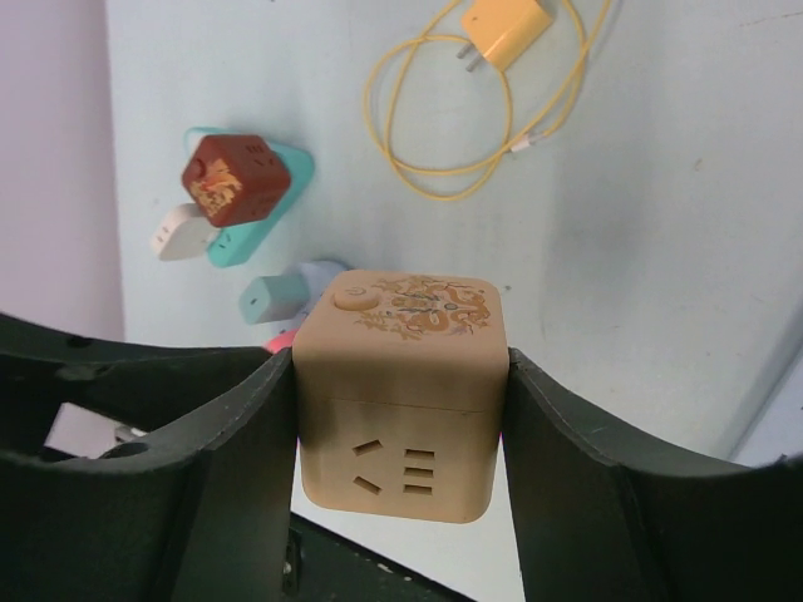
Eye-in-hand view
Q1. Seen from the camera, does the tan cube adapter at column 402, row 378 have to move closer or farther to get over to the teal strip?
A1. farther

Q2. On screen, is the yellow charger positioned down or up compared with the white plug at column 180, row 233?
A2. up

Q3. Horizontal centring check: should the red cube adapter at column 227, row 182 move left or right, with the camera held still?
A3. right

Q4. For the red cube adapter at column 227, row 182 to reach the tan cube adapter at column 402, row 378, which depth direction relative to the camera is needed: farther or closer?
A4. closer

